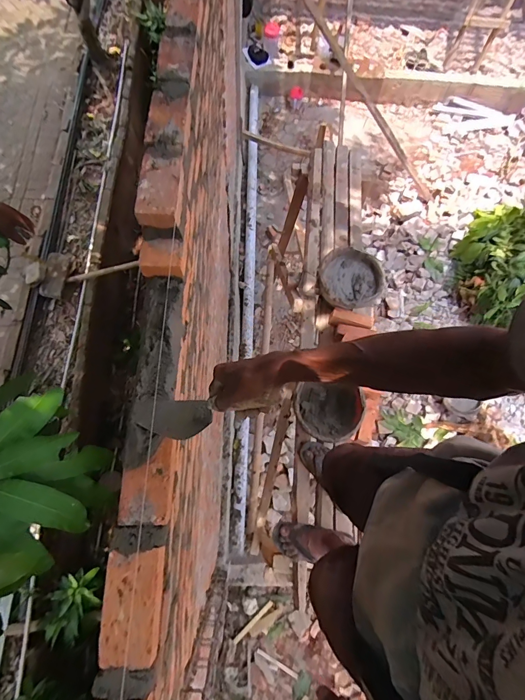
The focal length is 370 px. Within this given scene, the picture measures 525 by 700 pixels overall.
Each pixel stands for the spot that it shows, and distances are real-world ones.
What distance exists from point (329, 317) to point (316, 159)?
2.559 feet

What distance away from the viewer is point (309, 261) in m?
1.546

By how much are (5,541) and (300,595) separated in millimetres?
889

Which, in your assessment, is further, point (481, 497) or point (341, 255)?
point (341, 255)

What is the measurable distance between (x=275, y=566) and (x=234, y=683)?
1439 millimetres

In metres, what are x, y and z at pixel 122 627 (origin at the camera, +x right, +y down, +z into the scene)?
(-0.214, 0.422, 0.556)

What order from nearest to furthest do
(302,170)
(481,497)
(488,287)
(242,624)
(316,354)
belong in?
(481,497)
(316,354)
(302,170)
(242,624)
(488,287)

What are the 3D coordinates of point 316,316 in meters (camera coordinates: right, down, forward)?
(0.224, -0.139, 1.505)

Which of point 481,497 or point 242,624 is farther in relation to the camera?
point 242,624

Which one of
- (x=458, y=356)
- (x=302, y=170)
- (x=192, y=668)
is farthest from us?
(x=302, y=170)

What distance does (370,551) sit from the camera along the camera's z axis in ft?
1.520

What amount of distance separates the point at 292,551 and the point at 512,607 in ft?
3.524

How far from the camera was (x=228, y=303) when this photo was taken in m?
2.584

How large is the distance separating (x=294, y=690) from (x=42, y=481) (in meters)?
2.238

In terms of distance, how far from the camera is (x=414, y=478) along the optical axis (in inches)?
19.03

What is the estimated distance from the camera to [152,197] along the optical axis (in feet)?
2.233

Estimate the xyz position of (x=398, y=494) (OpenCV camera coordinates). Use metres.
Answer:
(0.181, 0.193, 0.488)

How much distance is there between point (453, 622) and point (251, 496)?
7.825 feet

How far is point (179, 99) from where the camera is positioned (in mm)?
775

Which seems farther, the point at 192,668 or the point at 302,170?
the point at 302,170

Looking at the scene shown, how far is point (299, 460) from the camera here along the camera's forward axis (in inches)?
50.49

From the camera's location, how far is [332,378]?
1.500ft

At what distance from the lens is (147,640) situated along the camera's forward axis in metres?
0.549
